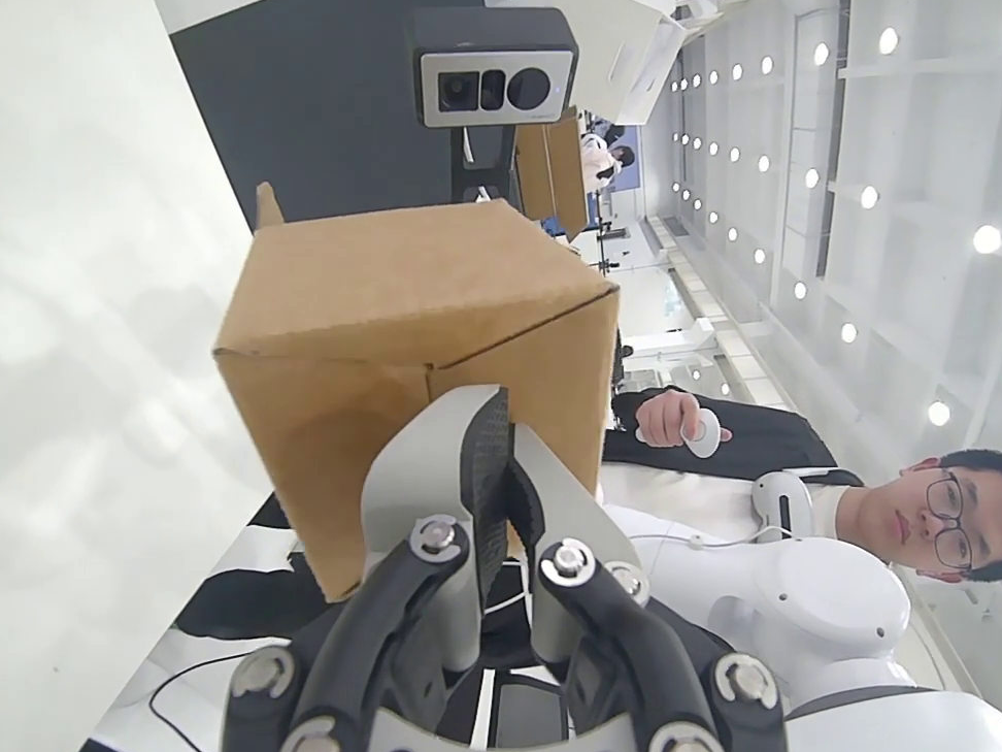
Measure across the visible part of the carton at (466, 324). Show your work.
True size ≈ 8.7 cm
Edges: (242, 418), (594, 271)
Apparent size = √((594 − 242)² + (418 − 271)²) = 381 px
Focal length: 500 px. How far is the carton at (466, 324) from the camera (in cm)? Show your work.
Depth = focal length × true size ÷ apparent size = 500 × 8.7 ÷ 381 = 11.4 cm
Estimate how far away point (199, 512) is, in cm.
43.8
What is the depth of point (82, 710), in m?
0.32
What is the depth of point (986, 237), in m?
3.77
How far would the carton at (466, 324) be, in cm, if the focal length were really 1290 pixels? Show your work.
Depth = focal length × true size ÷ apparent size = 1290 × 8.7 ÷ 381 = 29.5 cm
